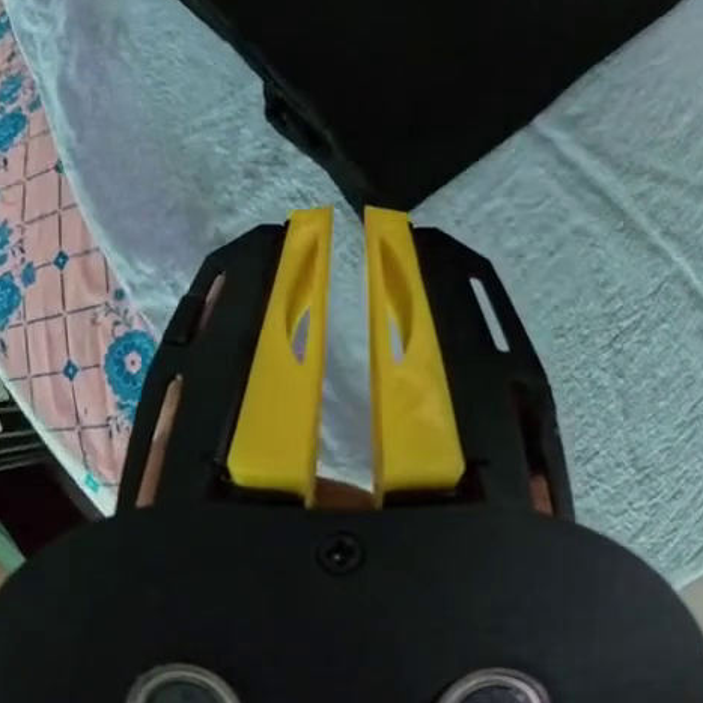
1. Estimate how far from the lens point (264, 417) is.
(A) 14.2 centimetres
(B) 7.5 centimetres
(B)
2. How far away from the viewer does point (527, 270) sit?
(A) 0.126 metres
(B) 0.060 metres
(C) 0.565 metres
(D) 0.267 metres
(D)
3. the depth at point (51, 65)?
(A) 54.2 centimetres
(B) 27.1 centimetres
(B)
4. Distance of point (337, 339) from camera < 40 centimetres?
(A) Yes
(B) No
(A)
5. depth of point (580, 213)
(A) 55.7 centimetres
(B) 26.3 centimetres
(B)
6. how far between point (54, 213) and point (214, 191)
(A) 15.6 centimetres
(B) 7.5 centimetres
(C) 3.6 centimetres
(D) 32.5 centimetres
(A)
